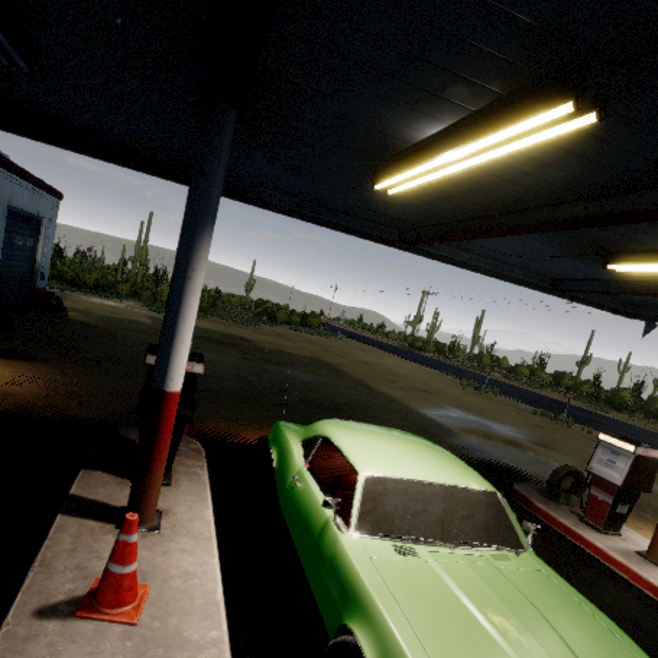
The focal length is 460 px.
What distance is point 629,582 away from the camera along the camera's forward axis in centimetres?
629

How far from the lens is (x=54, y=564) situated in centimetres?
339

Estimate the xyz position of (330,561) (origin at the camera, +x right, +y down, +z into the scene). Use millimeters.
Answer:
(8, 1778, 3367)

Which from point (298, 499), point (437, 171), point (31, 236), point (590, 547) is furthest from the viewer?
point (31, 236)

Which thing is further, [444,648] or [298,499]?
[298,499]

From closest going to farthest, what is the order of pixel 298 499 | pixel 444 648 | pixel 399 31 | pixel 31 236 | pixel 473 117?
pixel 444 648 → pixel 399 31 → pixel 473 117 → pixel 298 499 → pixel 31 236

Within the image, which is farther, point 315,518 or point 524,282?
point 524,282

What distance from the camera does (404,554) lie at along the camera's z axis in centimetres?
344

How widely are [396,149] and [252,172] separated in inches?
119

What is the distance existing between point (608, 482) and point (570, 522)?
887mm

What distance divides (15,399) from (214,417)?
3387 millimetres

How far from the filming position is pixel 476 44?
2.84 m

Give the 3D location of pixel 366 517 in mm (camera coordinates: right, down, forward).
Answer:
(299, 1526, 3621)

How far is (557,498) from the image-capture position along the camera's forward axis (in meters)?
8.33

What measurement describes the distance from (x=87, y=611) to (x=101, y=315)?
2041 cm

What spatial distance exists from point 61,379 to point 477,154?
8.57 metres

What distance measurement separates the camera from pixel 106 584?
9.97 feet

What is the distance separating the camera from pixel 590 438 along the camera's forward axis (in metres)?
17.8

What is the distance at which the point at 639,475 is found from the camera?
723 cm

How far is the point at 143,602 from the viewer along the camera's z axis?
3.20 metres

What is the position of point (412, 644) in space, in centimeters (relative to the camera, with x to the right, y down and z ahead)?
(47, 179, 249)

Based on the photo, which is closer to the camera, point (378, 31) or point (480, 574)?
point (378, 31)

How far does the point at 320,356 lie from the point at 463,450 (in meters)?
15.1
